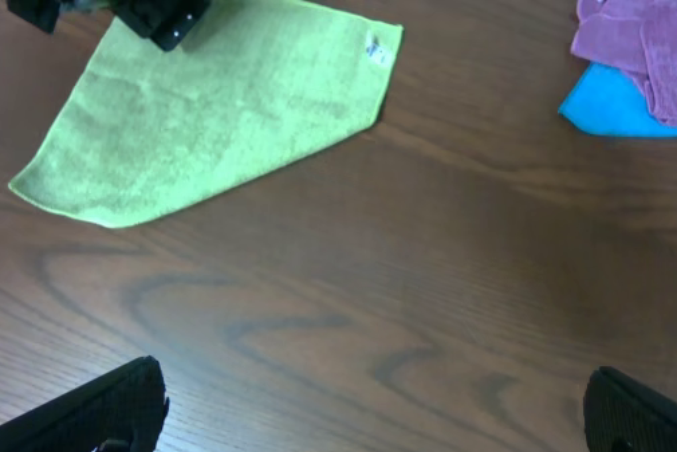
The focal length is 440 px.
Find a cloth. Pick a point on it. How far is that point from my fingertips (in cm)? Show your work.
Where the fingertips would meet: pixel (370, 399), depth ≈ 9.5 cm
Cloth: pixel (182, 121), depth ≈ 43.5 cm
Ahead = object depth − fingertip depth = 43.5 − 9.5 = 34.0 cm
Right of the fingertips ≈ -18.9 cm
Down from the fingertips ≈ -15.3 cm
Distance = √(ahead² + right² + down²) = √(34.0² + (-18.9)² + (-15.3)²) = 41.8 cm
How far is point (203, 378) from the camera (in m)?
0.375
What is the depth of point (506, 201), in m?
0.437
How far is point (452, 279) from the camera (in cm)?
41.2
